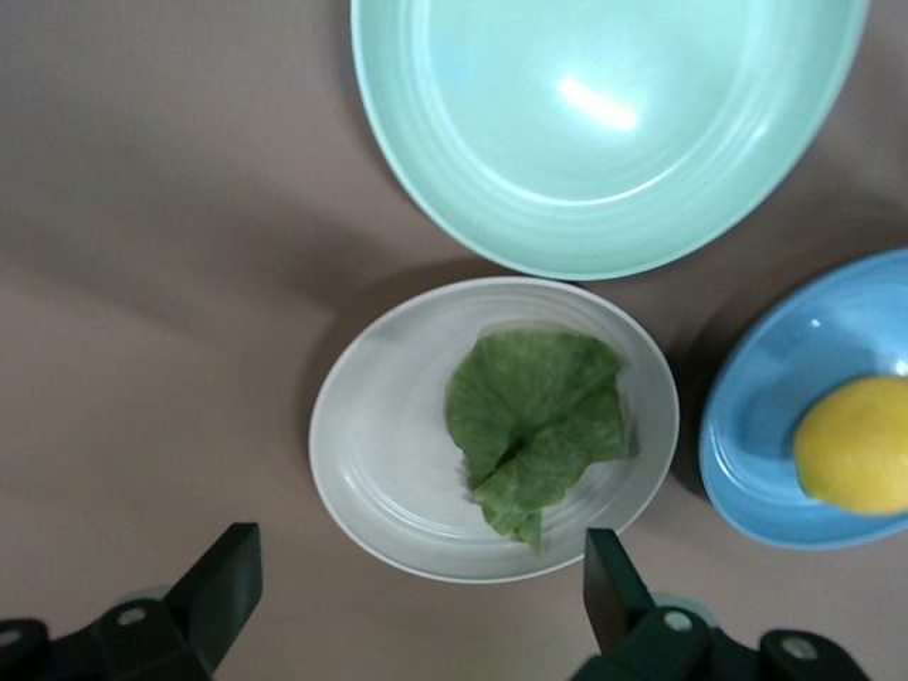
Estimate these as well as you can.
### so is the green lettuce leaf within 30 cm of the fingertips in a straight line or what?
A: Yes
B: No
A

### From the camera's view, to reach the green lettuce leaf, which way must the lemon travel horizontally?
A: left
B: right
A

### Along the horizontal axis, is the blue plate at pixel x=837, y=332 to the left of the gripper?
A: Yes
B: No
B

